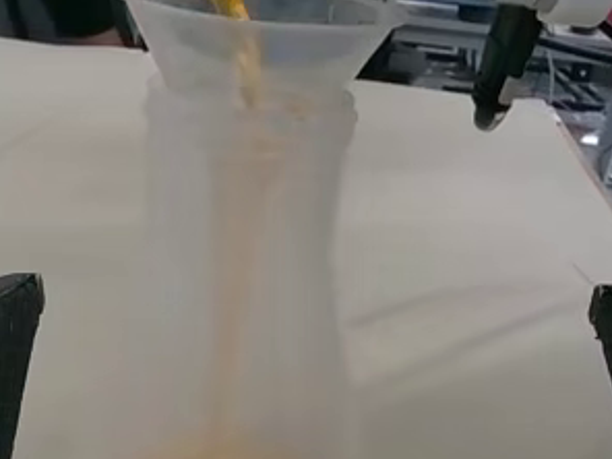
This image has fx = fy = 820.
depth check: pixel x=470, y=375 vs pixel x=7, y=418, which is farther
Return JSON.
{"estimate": "pixel x=470, y=375"}
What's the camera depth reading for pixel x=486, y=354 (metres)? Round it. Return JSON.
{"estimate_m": 0.33}
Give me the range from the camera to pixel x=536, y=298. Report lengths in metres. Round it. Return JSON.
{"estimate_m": 0.39}
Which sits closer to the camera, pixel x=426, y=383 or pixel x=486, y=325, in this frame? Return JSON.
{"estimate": "pixel x=426, y=383"}
